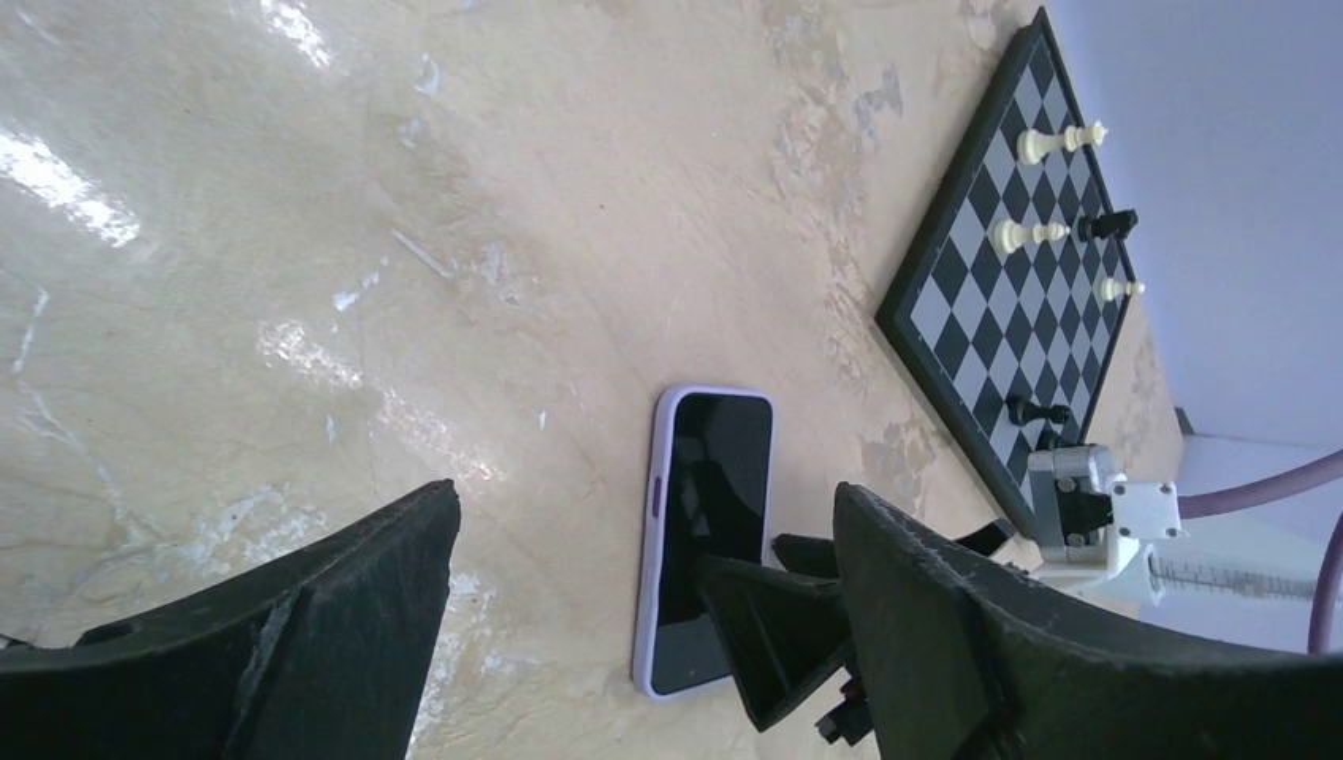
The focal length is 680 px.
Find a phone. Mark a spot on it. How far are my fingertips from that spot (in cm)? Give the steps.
Where the fingertips would meet: at (645, 498), depth ≈ 14.8 cm
Phone: at (707, 507), depth ≈ 33.7 cm
Forward = object depth - fingertip depth = 33.7 - 14.8 = 18.9 cm
Right of the fingertips ≈ 2.0 cm
Down from the fingertips ≈ 3.6 cm
Distance = sqrt(forward^2 + right^2 + down^2) = sqrt(18.9^2 + 2.0^2 + 3.6^2) = 19.3 cm
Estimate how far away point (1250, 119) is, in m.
0.59
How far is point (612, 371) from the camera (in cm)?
30.7
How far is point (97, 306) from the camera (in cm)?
19.2
